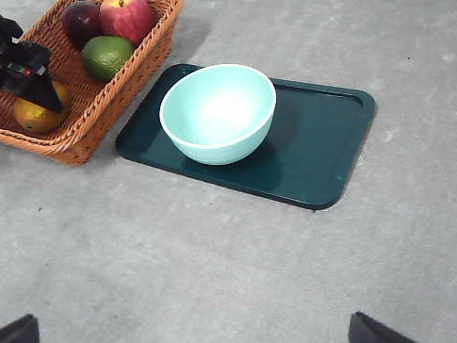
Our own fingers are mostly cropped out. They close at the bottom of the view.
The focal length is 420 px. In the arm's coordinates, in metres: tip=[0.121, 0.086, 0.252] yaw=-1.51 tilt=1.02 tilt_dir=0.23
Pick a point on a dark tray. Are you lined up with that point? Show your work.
Dark tray: pixel (328, 141)
Spot straight below the gripper: below the image
Offset right in the image ~ 0.087 m
Offset up in the image ~ 0.288 m
Image right, in the arm's axes = (cos(yaw), sin(yaw)) = (cos(-1.51), sin(-1.51)) = (0.061, -0.998)
Image up, in the arm's axes = (-sin(yaw), cos(yaw)) = (0.998, 0.061)
Move = offset right * image right + offset up * image up = 0.087 * (0.061, -0.998) + 0.288 * (0.998, 0.061) = (0.293, -0.069) m
Target = tip + move = (0.121, 0.086) + (0.293, -0.069) = (0.414, 0.017) m
Distance to move = sqrt(0.293**2 + (-0.069)**2) = 0.301 m
Lined up (within 0.02 m)? 0.301 >= 0.02, so no
